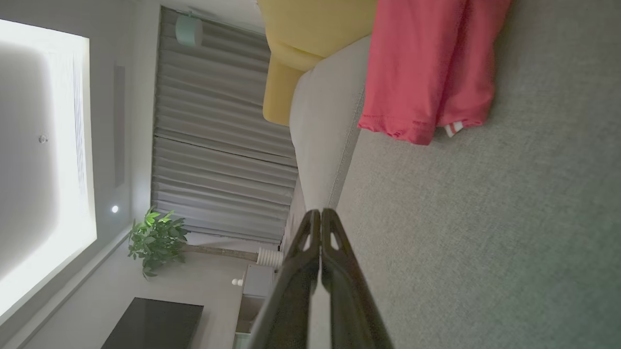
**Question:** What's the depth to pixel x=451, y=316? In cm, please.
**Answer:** 14.3 centimeters.

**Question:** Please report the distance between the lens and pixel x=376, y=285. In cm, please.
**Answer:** It's roughly 22.6 centimeters from the lens.

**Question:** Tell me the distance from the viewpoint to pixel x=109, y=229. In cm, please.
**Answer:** 335.6 centimeters from the camera.

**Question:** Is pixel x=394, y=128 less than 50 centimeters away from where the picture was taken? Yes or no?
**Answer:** Yes.

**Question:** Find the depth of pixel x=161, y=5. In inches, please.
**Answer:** Looks like 120.6 inches.

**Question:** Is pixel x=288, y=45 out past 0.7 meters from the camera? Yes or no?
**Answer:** Yes.

